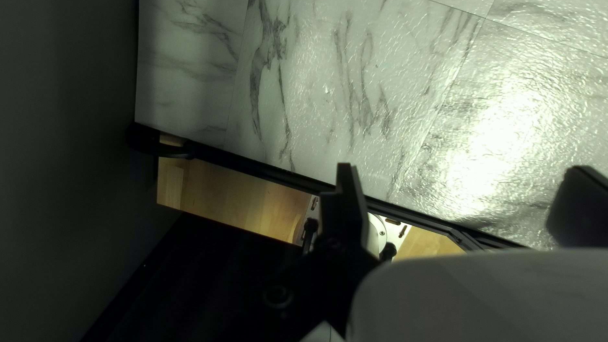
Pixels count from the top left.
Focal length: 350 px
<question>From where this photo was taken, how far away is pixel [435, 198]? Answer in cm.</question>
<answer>58.8 cm</answer>
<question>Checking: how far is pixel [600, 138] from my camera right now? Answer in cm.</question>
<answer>49.9 cm</answer>
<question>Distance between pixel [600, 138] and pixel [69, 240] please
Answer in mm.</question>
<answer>804 mm</answer>
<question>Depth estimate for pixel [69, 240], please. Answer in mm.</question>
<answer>538 mm</answer>
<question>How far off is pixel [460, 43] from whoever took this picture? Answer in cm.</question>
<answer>47.3 cm</answer>
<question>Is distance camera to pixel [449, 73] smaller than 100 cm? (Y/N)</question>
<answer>Y</answer>
